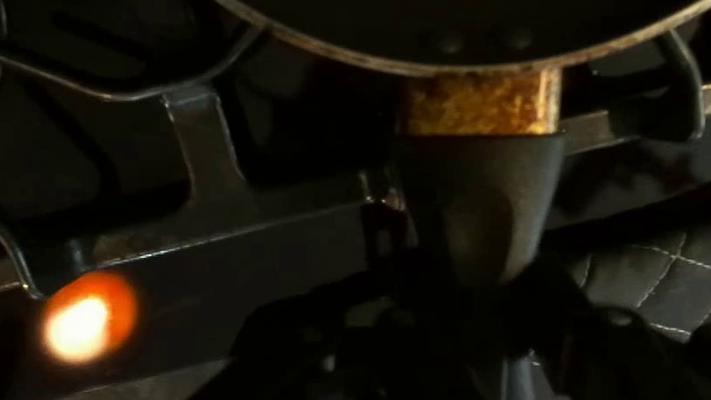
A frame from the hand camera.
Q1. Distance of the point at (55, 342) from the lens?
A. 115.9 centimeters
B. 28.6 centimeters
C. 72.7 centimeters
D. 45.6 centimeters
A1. B.

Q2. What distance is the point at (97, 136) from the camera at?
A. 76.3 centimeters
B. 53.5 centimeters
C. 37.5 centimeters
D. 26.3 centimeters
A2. D.

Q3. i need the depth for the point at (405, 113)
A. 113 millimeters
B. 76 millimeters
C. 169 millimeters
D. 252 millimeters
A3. C.

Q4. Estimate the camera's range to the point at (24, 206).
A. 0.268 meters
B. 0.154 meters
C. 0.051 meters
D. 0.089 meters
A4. A.

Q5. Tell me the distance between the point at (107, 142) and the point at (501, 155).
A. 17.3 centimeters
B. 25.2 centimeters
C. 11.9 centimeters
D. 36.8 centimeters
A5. A.

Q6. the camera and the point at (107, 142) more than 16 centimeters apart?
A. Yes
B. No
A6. A.

